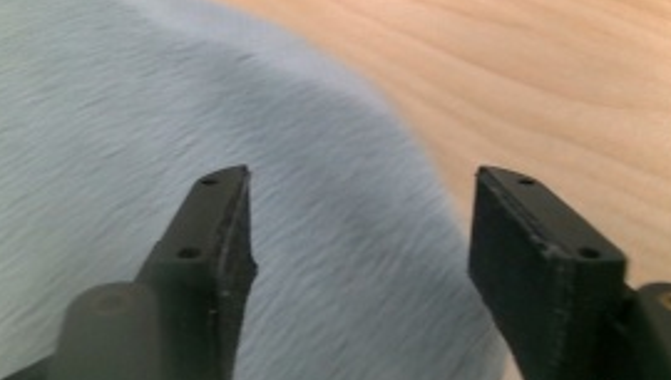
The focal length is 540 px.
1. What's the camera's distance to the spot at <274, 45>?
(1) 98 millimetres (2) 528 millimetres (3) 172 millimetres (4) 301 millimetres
3
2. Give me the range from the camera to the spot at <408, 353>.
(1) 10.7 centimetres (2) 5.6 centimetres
1
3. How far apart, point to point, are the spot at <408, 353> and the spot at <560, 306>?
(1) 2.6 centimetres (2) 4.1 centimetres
2
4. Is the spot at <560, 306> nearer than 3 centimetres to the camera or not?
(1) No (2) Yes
1
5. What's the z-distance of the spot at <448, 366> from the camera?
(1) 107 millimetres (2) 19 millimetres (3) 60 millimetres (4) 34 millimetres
1
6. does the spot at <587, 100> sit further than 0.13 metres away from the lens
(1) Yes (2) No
1
